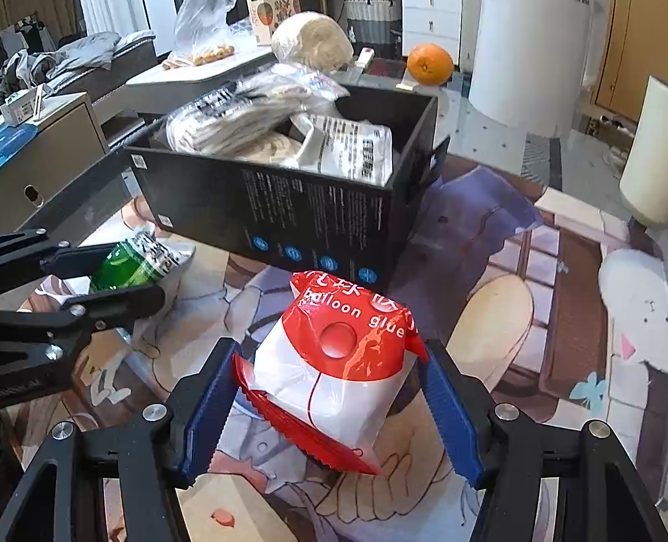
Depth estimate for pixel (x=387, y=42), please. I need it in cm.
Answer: 171.0 centimeters
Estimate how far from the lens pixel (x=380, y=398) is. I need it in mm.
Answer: 95 millimeters
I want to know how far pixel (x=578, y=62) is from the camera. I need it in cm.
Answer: 24.6 centimeters
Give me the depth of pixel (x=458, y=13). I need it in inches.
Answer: 52.0 inches
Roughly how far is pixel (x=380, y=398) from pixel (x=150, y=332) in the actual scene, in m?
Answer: 0.144 meters
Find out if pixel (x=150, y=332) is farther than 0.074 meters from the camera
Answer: Yes
